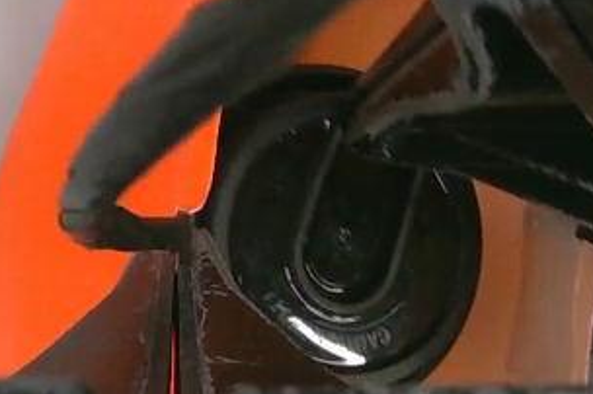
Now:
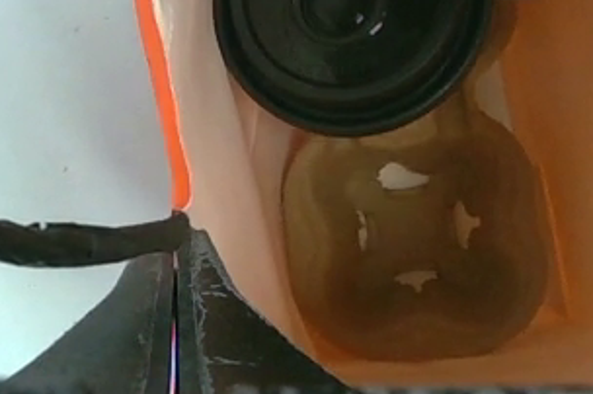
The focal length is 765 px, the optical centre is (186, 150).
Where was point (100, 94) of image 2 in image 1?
out of view
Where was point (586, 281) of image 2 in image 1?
hidden
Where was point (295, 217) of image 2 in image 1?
hidden
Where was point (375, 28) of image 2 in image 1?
moved
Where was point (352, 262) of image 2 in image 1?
hidden
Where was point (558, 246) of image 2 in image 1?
hidden
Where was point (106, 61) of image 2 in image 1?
out of view
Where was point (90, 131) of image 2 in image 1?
out of view
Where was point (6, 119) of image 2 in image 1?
out of view
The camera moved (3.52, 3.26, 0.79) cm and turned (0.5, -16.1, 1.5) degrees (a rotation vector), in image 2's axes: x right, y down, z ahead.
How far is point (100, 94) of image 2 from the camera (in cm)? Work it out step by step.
Same point in image 1: out of view, so can't triangulate
Estimated depth ≈ 38.5 cm
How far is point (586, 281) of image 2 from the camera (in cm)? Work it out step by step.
Same point in image 1: hidden, so can't triangulate
Estimated depth ≈ 31.7 cm
